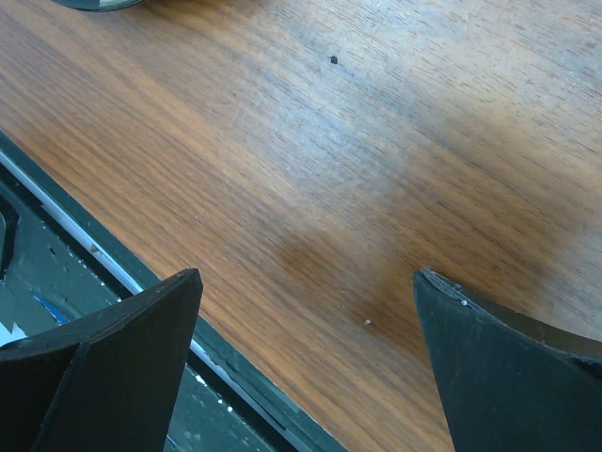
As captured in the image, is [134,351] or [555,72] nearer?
[134,351]

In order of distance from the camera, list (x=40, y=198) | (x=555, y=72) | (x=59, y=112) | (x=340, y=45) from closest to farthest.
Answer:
1. (x=555, y=72)
2. (x=340, y=45)
3. (x=59, y=112)
4. (x=40, y=198)

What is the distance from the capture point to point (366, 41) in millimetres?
139

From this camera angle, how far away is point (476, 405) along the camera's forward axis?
9.4cm

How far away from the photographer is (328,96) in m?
0.150

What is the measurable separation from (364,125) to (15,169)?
0.905 feet

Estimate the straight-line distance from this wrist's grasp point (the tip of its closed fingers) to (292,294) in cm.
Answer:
3.6

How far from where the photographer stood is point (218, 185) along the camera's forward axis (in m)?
0.186

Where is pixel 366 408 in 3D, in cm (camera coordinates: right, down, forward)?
(2.8, 8.6, 18.0)

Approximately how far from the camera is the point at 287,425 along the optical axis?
0.713ft

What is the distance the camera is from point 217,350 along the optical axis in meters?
0.234

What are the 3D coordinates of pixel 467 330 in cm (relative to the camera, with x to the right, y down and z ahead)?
(4.3, 2.7, 9.9)

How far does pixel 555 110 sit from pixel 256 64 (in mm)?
117

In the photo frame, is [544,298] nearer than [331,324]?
Yes

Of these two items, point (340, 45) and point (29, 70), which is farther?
point (29, 70)

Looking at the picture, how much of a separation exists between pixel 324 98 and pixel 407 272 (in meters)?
0.080

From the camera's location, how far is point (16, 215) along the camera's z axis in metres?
0.272

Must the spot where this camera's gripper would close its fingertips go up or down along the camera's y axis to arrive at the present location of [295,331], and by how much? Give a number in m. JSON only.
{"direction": "down", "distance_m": 0.033}

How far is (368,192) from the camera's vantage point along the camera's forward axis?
15.3 centimetres

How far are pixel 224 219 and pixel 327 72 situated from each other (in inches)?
3.46

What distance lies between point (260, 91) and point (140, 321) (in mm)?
111

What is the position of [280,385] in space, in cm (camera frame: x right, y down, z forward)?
(-1.5, 8.4, 20.2)

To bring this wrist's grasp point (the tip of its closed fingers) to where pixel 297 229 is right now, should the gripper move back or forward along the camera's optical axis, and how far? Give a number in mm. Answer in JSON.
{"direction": "forward", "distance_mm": 23}

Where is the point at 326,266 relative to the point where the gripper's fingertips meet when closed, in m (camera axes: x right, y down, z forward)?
(0.010, -0.002, 0.021)

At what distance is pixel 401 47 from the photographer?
0.440ft

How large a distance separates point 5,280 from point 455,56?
1.185 ft

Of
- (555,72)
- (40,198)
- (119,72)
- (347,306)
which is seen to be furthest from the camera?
(40,198)
